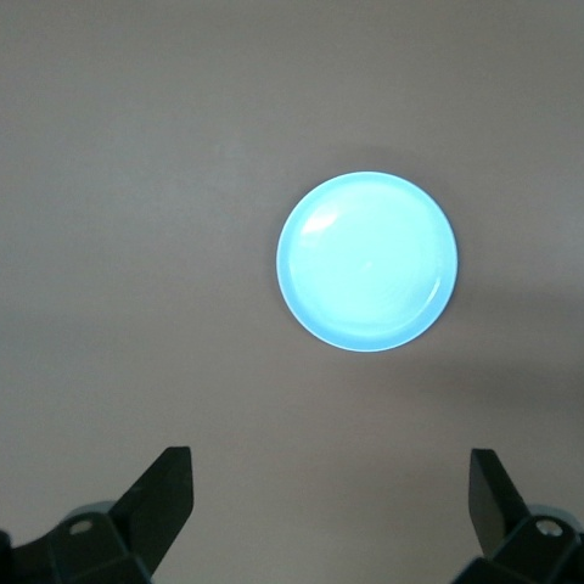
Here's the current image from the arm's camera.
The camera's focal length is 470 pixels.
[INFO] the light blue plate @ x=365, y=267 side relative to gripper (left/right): Right.
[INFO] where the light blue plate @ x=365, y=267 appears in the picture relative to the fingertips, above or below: Above.
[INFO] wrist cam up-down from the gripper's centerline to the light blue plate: 2.5 in up.
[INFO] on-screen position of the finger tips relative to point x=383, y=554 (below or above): Above.
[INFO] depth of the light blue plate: 19.7 in.
